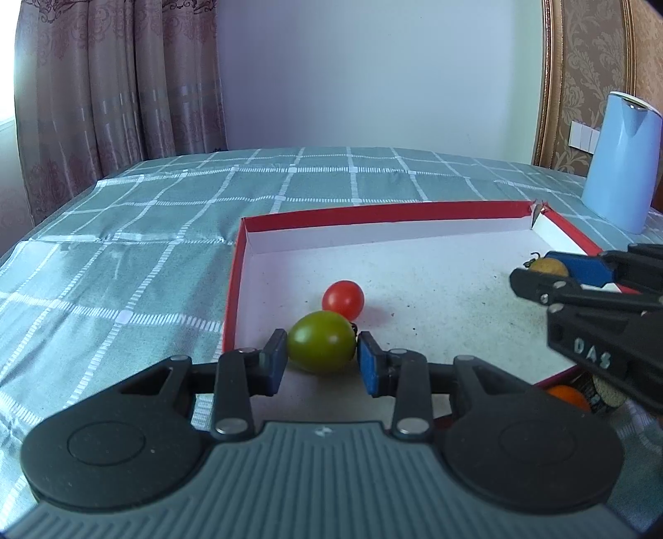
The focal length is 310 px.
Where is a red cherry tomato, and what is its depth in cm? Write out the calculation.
Location: (342, 299)
Edges: (326, 290), (363, 306)
Span in the image = sqrt((363 - 326)^2 + (306 - 290)^2) = 40 px
Physical span ≈ 2.5 cm
Depth = focal length * physical span / span in the image = 310 * 2.5 / 40 = 19.4 cm
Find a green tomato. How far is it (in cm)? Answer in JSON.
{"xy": [320, 340], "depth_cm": 13.9}
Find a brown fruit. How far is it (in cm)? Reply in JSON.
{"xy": [547, 265], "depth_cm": 15.5}
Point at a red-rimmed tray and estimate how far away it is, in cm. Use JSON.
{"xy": [385, 216], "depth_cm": 27.2}
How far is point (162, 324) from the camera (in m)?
0.191
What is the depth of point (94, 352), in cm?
16.4
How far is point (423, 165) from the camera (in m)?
0.505
